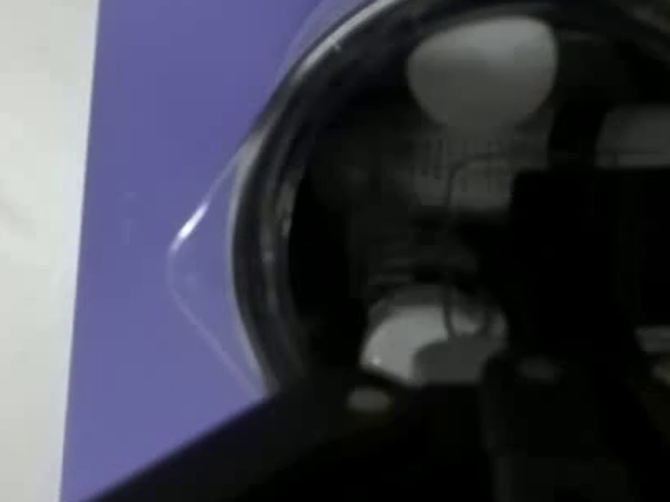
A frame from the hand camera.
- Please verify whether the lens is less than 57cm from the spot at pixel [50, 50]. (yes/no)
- yes
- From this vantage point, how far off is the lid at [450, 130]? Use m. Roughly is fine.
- 0.18m, roughly.
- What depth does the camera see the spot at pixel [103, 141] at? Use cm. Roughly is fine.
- It's roughly 27cm from the lens.
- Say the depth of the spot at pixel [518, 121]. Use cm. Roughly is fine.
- Around 18cm.
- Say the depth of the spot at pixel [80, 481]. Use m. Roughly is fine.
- It's roughly 0.29m from the lens.
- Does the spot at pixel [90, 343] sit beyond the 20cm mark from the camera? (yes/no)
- yes
